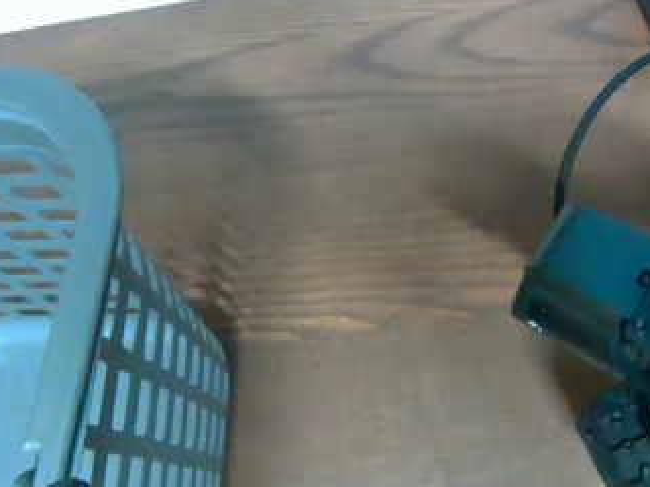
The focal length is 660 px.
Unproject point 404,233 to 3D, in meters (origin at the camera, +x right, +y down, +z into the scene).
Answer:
(0.065, -0.008, 0.533)

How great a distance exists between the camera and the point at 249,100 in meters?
0.615

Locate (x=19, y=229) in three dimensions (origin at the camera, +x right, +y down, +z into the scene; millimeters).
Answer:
(-166, -7, 387)

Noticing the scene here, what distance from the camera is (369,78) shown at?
597 mm

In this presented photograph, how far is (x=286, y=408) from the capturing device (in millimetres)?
499

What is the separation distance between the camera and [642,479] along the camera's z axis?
32.2 cm

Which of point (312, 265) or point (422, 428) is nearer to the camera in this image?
point (422, 428)

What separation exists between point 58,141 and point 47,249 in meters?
0.152

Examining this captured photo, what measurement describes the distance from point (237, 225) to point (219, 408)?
0.559 feet

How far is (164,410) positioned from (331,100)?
0.338m

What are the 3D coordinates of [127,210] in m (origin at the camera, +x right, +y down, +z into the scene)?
(-0.167, -0.027, 0.597)

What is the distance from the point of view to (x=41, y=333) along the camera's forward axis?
0.532 m

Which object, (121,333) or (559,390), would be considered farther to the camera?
(559,390)

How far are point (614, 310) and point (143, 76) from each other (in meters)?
0.523

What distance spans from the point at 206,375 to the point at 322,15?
369mm

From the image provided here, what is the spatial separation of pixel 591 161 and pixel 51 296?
420 millimetres

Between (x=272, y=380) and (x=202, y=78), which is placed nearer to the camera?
(x=272, y=380)

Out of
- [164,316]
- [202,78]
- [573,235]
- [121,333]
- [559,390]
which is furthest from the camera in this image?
[202,78]

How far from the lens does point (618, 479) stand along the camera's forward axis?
340 millimetres

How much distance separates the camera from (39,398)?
0.756ft

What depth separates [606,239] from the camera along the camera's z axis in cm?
25.8

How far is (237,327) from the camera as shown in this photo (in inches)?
20.97

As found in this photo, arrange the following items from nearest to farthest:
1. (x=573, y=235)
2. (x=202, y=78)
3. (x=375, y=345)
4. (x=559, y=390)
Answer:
(x=573, y=235), (x=559, y=390), (x=375, y=345), (x=202, y=78)
